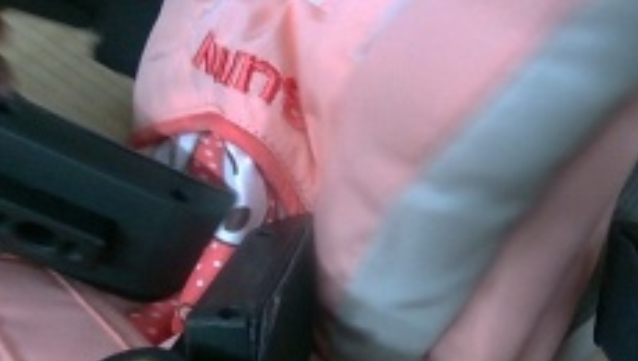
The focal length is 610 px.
Tell me the distance from the viewpoint to the glove @ column 464, row 156. Report lengths in cm. Round it. Tell me briefly.
Roughly 7 cm from the viewpoint.

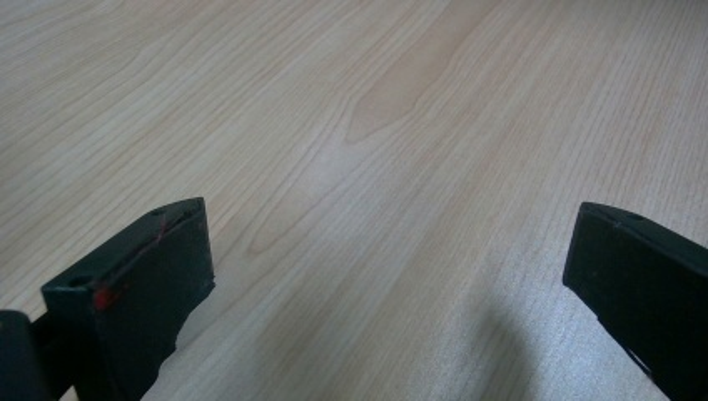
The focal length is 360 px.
Tell me the distance from the viewpoint to the tabletop @ column 376, row 126. Report lengths in cm. Round it. Tell me briefly.
Roughly 15 cm from the viewpoint.

